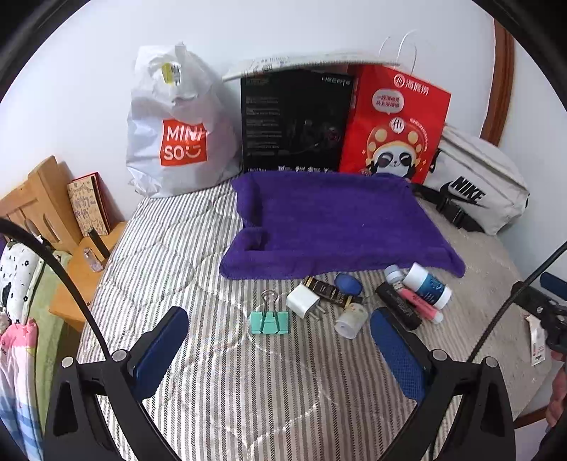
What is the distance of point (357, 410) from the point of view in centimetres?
16.8

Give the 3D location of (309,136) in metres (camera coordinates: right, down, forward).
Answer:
(0.058, -0.217, 0.391)

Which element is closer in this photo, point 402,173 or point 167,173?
point 167,173

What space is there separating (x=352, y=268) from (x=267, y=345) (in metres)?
0.151

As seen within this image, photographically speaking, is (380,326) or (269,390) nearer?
(380,326)

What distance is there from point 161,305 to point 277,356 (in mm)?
159

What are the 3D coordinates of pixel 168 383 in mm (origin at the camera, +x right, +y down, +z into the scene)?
(-121, 150, 179)

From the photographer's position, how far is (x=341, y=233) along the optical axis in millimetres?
338

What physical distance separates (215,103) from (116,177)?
45.4cm

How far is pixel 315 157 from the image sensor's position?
0.426 meters

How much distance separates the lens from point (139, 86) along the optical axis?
21.4 cm

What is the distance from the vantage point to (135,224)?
1.130 ft

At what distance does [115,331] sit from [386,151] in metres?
0.570

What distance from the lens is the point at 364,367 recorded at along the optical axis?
202mm

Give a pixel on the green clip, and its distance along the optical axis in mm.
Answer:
(270, 322), 231 mm

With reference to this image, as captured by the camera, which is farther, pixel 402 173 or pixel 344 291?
pixel 402 173

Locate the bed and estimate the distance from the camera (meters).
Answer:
[159,249], 0.310 meters

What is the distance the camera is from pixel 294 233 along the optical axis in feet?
1.098

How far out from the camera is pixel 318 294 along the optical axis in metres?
0.260
